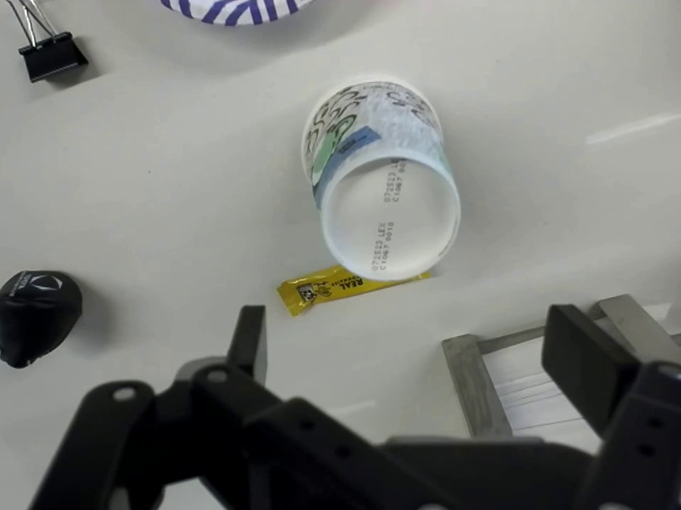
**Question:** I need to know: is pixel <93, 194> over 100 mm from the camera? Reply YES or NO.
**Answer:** YES

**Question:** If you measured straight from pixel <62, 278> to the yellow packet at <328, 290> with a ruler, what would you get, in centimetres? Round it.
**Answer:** 20 cm

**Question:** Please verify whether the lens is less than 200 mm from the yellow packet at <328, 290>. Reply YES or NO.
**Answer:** NO

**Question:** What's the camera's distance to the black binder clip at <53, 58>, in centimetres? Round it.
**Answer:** 30 cm

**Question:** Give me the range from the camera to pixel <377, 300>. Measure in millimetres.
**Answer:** 397 mm

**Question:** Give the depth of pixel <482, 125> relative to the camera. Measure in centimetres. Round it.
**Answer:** 34 cm

